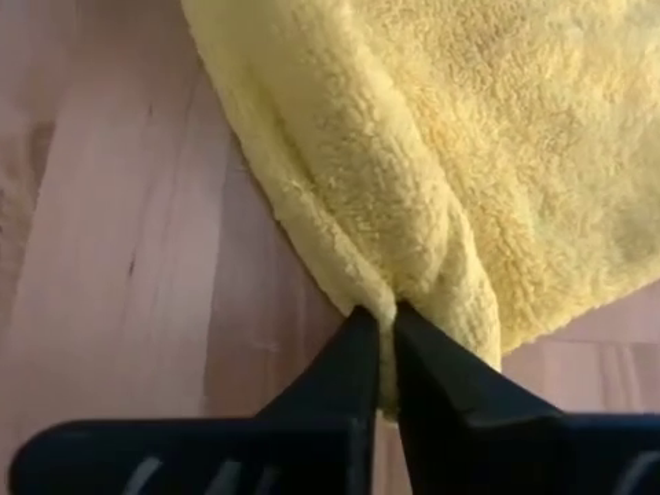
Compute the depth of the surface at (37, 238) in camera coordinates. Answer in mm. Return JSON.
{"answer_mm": 97}
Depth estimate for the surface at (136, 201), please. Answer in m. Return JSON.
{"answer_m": 0.103}
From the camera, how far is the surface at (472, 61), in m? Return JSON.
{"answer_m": 0.127}
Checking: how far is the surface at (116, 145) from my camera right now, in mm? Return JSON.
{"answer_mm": 106}
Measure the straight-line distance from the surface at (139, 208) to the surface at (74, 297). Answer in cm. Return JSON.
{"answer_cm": 2.4}
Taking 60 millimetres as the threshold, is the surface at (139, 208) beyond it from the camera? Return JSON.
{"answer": true}
